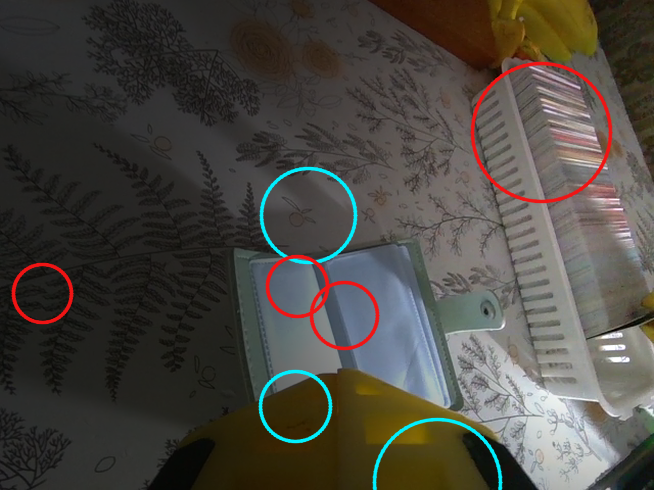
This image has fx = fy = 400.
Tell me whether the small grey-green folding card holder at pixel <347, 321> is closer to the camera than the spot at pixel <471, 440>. no
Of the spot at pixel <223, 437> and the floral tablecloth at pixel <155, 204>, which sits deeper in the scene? floral tablecloth at pixel <155, 204>
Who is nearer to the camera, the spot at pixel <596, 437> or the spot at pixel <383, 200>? spot at pixel <383, 200>
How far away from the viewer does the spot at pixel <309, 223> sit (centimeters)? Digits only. 21.4
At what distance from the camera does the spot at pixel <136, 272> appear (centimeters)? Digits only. 16.0
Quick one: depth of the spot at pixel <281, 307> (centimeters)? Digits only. 17.6
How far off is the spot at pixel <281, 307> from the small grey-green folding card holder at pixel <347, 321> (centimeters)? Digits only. 3.8
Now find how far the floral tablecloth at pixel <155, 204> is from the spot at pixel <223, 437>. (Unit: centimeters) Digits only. 13.2
